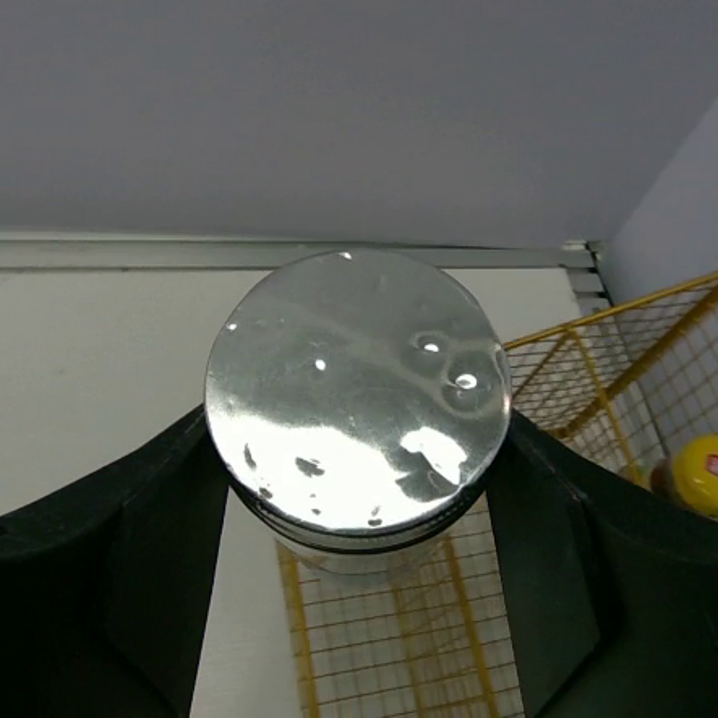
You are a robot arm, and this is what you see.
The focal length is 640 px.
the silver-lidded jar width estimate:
5.5cm.
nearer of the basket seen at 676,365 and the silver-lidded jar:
The silver-lidded jar.
